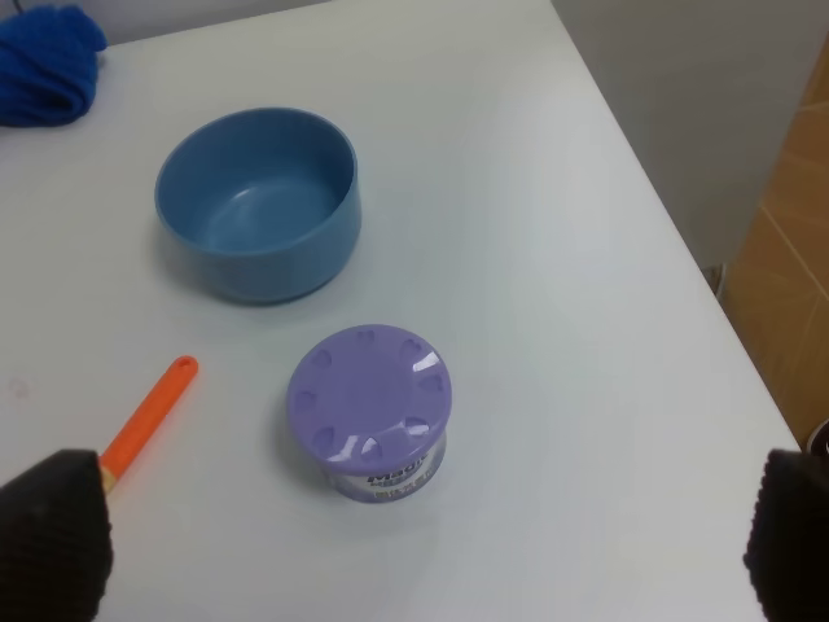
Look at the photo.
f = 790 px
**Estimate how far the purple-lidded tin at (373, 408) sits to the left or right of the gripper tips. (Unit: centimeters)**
Left: 1.6 centimeters

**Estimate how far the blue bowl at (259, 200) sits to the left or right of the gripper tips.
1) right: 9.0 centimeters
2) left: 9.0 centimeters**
2

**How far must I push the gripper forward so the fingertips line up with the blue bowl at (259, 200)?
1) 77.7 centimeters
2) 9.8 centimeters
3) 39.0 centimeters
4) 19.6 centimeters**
3

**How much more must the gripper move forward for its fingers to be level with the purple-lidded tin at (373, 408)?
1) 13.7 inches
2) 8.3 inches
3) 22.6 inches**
2

